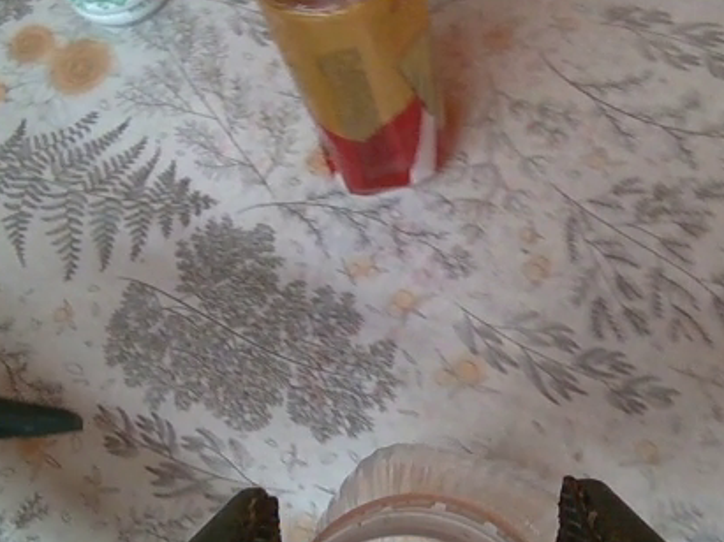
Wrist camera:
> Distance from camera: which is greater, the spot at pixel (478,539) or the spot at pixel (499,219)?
The spot at pixel (499,219)
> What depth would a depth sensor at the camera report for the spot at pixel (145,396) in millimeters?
345 mm
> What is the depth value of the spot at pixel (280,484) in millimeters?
318 mm
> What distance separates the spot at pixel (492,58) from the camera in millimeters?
385 mm
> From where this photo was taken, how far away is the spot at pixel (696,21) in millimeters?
372 mm
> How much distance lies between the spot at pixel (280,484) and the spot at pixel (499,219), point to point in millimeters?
168 mm
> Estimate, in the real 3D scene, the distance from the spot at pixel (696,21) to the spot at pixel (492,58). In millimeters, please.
115 mm
